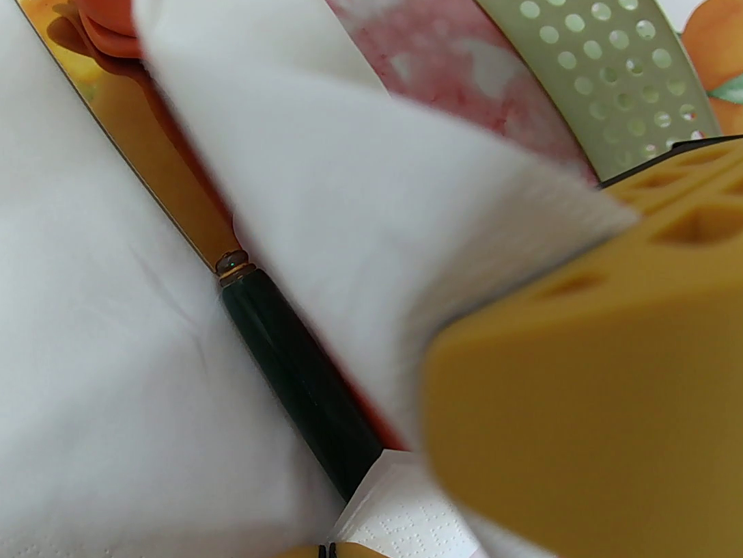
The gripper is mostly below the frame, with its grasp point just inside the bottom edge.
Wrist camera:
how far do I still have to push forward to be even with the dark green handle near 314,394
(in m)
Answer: 0.013 meters
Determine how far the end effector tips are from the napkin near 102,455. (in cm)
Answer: 4.6 centimeters
